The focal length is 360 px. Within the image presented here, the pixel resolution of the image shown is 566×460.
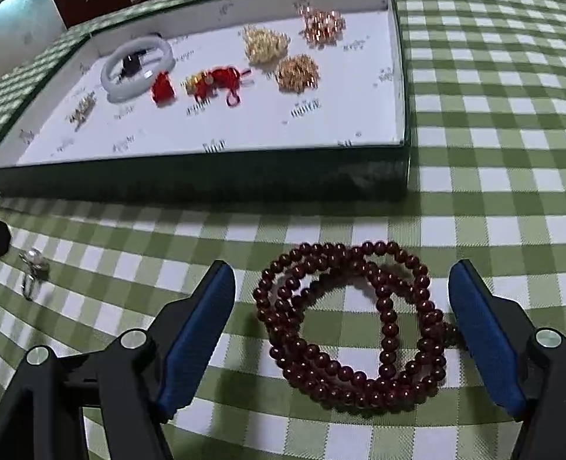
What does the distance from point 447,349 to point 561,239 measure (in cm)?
7.0

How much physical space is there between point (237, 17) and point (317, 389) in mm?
305

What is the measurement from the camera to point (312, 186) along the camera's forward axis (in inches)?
6.04

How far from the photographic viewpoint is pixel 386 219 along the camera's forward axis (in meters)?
0.151

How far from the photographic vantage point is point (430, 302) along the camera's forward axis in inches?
4.56

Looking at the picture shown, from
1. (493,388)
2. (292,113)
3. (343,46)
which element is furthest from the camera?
(343,46)

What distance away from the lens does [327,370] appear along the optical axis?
118 millimetres

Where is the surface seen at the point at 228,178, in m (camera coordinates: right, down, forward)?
(-0.024, -0.022, 0.158)

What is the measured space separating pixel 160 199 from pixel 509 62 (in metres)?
0.238

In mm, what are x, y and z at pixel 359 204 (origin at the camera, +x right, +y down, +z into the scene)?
(34, -11, 158)

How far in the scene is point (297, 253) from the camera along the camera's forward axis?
0.475 ft

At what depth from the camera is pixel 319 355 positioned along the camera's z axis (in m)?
0.121

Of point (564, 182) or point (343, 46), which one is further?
point (343, 46)

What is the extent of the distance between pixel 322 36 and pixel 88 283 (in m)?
0.225

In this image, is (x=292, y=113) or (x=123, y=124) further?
(x=123, y=124)

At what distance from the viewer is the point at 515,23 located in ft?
0.706

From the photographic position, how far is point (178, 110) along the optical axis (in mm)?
235

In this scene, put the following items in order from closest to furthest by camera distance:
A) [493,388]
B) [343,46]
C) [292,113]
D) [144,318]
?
[493,388] < [144,318] < [292,113] < [343,46]

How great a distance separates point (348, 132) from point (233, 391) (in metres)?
0.137

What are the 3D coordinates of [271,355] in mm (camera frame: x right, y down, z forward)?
(-5, 46, 128)

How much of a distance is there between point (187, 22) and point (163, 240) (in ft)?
0.783

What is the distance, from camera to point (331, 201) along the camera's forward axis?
0.532 feet
